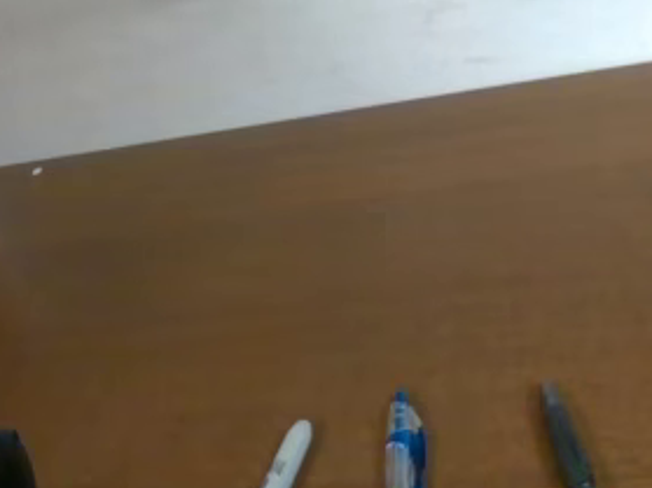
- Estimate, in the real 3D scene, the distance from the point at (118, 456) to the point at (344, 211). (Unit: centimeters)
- 20.8 cm.
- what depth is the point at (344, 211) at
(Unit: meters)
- 0.500 m.
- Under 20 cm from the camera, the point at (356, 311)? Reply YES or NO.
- NO.
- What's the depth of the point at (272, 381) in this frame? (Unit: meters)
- 0.379 m.
